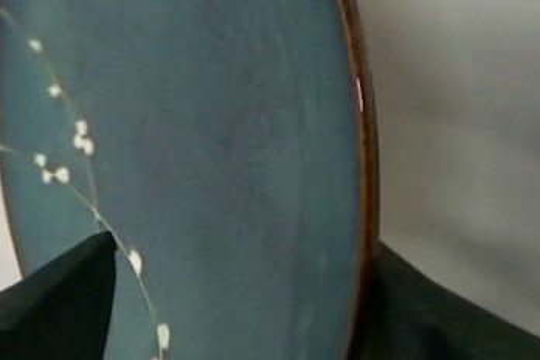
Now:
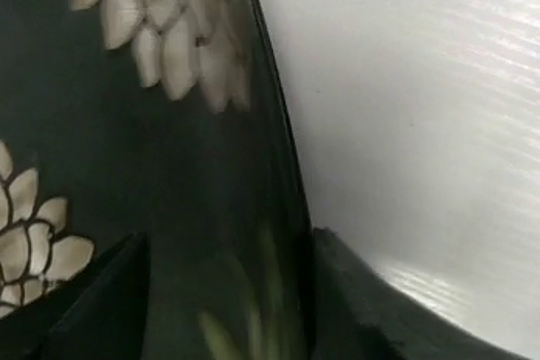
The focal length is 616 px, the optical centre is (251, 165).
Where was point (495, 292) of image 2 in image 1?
out of view
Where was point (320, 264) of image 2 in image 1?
on the gripper
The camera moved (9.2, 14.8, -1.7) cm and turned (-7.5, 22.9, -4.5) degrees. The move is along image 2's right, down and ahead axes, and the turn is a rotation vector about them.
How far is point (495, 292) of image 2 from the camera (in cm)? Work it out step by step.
In image 1: out of view, so can't triangulate
Depth ≈ 15.6 cm
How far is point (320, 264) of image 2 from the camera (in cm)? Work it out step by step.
In image 1: it moves with the camera, so can't triangulate
Depth ≈ 13.3 cm
